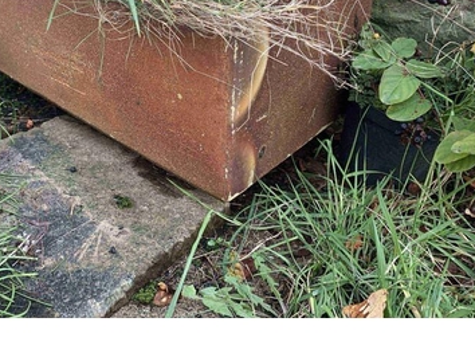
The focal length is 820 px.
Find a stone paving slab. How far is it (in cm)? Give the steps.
Position in the image: (95, 215)
Edge pixels: (12, 137), (154, 274)
Size in pixels = √((154 − 12)² + (274 − 137)²) = 197 px
True size ≈ 37.6 cm
Distance from the camera = focal length × true size / size in pixels = 820 × 37.6 / 197 = 156.5 cm
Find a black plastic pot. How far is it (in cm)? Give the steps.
Position in the image: (381, 148)
Edge pixels: (342, 129), (428, 168)
Size in pixels = √((428 − 342)² + (168 − 129)²) = 94 px
True size ≈ 19.4 cm
Distance from the camera = focal length × true size / size in pixels = 820 × 19.4 / 94 = 169.2 cm
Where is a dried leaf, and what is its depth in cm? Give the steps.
Position in the image: (368, 306)
Edge pixels: (344, 316), (387, 297)
Size in pixels = √((387 − 344)² + (316 − 297)²) = 47 px
True size ≈ 7.7 cm
Distance from the camera = focal length × true size / size in pixels = 820 × 7.7 / 47 = 134.3 cm
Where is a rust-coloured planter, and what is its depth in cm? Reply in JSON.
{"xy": [152, 77], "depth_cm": 157.6}
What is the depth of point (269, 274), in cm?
146.1
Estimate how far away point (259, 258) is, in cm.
147.9
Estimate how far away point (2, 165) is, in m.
1.69
